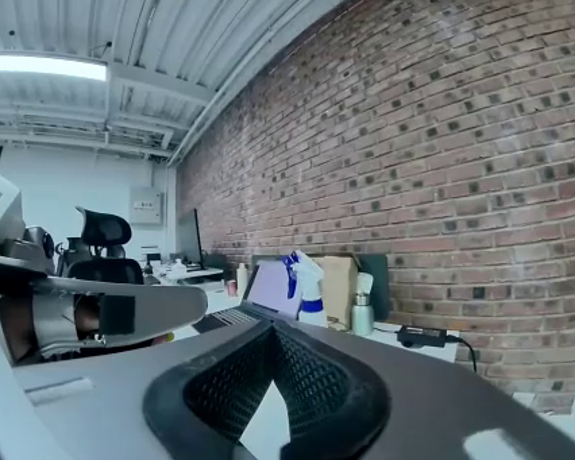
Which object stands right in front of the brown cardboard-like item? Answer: The pale green bottle or container
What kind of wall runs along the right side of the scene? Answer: It is an exposed brick wall.
the depth at the spot at <199, 107>? [m] Just the number. Answer: 2.01
When you look at this photo, can you tell me which of the two, the spot at <292, 46> or the spray bottle at <308, 283>, is positioned farther away from the camera that took it? Answer: spot at <292, 46>
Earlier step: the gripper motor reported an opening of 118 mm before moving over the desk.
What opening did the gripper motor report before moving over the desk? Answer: It reported an opening of 118 mm.
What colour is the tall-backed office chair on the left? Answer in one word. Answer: Black
